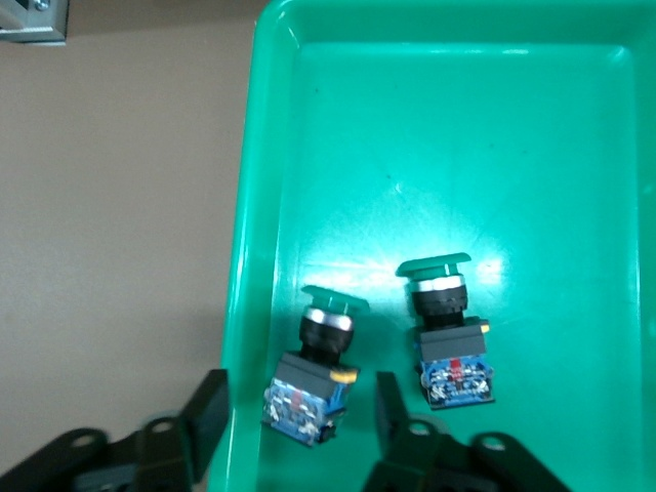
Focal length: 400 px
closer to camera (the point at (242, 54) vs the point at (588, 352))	the point at (588, 352)
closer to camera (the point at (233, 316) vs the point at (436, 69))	the point at (233, 316)
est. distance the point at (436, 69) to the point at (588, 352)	192 millimeters
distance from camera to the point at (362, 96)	254 millimeters
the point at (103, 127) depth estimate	269 millimeters
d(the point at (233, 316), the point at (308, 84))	155 millimeters
